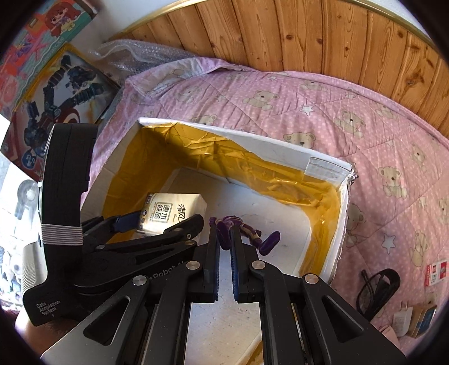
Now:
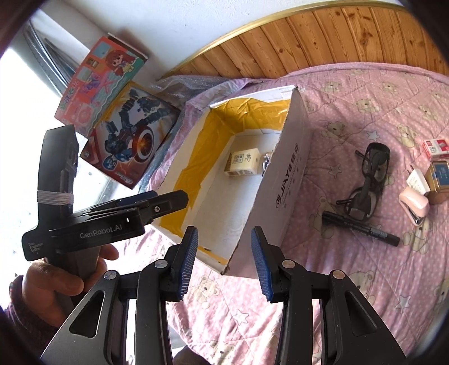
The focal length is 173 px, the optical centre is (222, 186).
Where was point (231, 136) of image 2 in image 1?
[175, 169]
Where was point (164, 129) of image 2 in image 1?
[94, 113]
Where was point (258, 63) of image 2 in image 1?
[245, 42]
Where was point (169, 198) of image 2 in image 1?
moved
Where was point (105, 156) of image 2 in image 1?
[24, 150]
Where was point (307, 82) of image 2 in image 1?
[314, 97]
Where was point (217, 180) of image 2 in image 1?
hidden
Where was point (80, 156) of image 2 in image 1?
[1, 151]
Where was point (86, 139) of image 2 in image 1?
[7, 126]
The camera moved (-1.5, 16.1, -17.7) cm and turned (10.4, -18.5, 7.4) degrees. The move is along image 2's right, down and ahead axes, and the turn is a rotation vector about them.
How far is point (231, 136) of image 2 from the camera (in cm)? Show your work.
Match in image 1: (175, 169)
Lens distortion: small
Without the rotation = (175, 169) rotated by (-10.4, 18.5, -7.4) degrees = (232, 203)
Parallax in y = 203 − 136 = 67 px
Pixels from centre = 203 − 186 = 17 px
Depth = (focal length × move down − pixels from centre × move ahead) ÷ parallax = (173 × 16.1 − 17 × (-17.7)) ÷ 67 = (2785.3 − (-300.9)) ÷ 67 = 3086.2 ÷ 67 = 46.1 cm
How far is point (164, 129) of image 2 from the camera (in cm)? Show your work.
Match in image 1: (94, 113)
Lens distortion: too large to triangulate
Depth ≈ 75.1 cm
